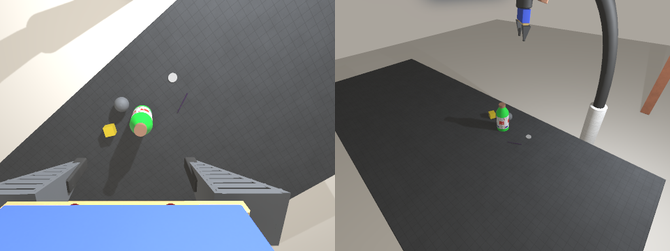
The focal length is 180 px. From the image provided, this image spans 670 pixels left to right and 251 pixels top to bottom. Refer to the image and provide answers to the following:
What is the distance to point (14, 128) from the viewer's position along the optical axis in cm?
112.4

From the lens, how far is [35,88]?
3.472 feet

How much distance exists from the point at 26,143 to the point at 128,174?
34.8cm

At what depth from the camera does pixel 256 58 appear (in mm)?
519

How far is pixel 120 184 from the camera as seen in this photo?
23.86 inches

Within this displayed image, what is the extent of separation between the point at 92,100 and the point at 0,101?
1051mm

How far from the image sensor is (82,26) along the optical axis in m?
0.985

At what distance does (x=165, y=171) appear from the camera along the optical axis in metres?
0.606

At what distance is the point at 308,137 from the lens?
0.618 m

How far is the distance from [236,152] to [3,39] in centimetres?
139.3

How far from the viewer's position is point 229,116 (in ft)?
1.855

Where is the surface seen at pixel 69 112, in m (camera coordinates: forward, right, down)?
(0.507, -0.300, -0.039)

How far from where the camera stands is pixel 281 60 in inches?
20.81

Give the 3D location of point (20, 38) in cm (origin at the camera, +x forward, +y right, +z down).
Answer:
(96.3, -87.7, -51.8)

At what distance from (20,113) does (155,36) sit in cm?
116.3

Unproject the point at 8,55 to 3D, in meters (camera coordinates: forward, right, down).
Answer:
(0.981, -0.979, -0.429)
